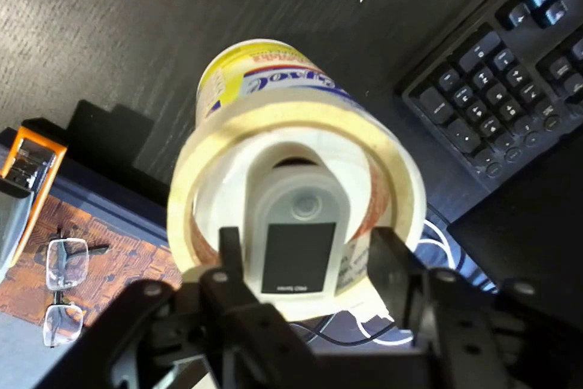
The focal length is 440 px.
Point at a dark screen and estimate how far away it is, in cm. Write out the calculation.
Position in the image: (298, 257)
Opposite edges: (265, 255), (328, 260)
Apparent size = sqrt((328 - 265)**2 + (260 - 255)**2) = 63 px
Actual size ~ 2.6 cm
Distance from the camera = focal length * actual size / apparent size = 440 * 2.6 / 63 = 18.2 cm
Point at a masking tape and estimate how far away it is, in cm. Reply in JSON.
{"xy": [184, 199], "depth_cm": 16.7}
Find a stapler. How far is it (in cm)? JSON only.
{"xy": [0, 218], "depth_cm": 27.2}
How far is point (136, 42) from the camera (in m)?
0.35
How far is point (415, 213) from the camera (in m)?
0.18
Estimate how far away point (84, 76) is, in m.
0.36
